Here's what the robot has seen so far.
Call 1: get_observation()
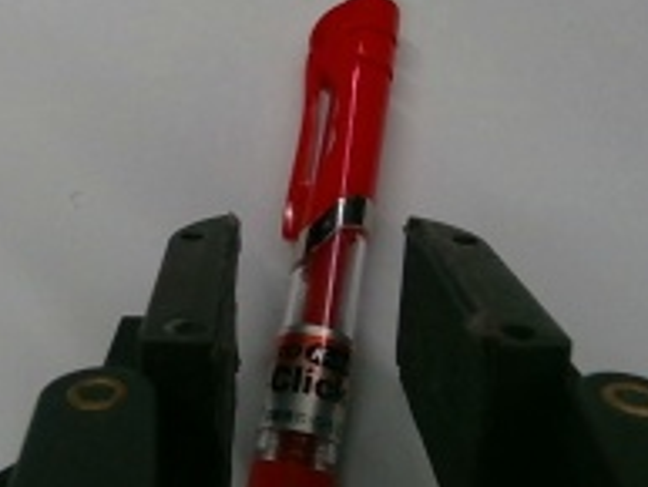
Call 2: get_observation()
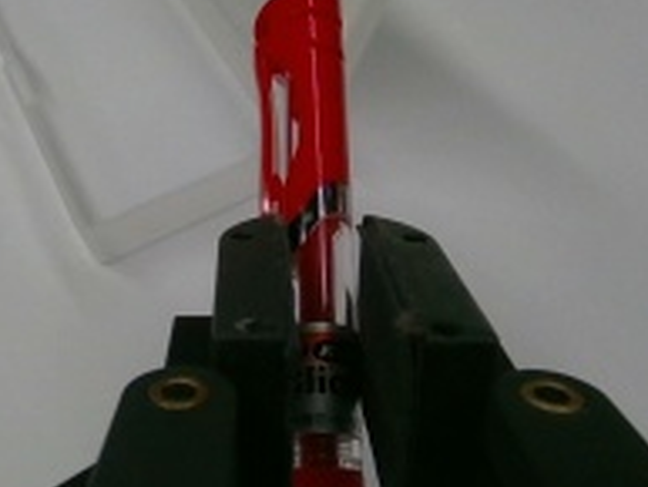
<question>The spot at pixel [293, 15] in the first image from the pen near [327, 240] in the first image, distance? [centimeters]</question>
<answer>6.7</answer>
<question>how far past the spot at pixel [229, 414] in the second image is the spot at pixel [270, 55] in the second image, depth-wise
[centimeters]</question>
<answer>5.1</answer>
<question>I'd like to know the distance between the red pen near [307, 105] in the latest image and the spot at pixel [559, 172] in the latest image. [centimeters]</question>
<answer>14.2</answer>
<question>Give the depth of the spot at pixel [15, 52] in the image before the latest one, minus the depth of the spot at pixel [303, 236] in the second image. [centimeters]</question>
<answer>4.1</answer>
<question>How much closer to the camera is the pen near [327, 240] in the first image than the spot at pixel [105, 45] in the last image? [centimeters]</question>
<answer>15.4</answer>
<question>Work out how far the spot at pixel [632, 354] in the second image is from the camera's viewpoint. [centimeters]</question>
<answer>19.8</answer>
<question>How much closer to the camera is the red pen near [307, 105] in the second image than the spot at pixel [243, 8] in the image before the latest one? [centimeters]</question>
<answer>4.3</answer>
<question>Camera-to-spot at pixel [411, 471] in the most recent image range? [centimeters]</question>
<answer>7.5</answer>
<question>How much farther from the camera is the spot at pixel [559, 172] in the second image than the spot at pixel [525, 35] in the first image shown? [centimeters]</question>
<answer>7.6</answer>
